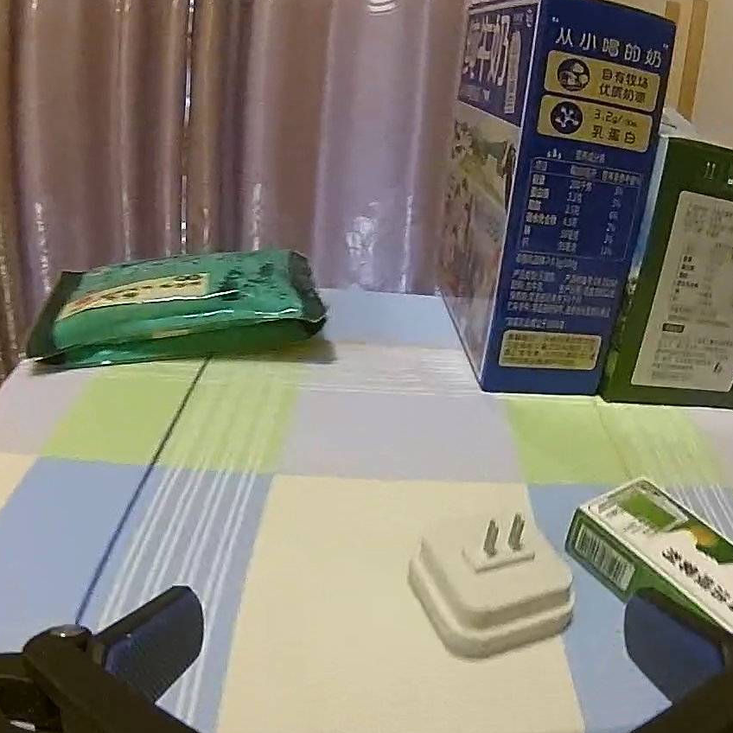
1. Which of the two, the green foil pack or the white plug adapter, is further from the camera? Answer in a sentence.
The green foil pack is the more distant one.
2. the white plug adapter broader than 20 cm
no
